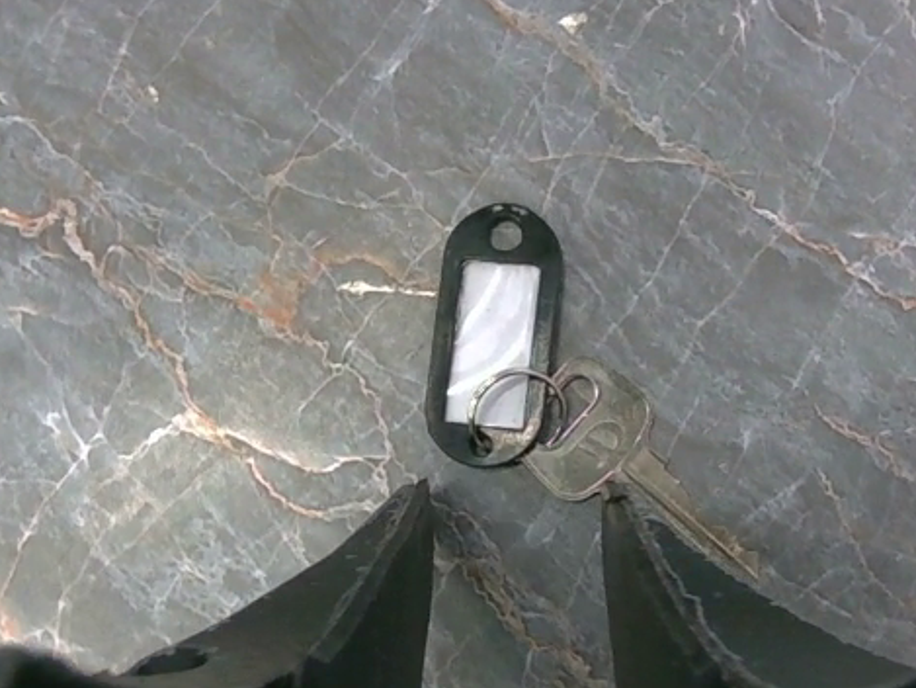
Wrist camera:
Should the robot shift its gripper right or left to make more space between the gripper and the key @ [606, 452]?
left
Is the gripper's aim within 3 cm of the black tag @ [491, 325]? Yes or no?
Yes
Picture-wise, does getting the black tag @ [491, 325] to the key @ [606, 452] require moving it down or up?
down
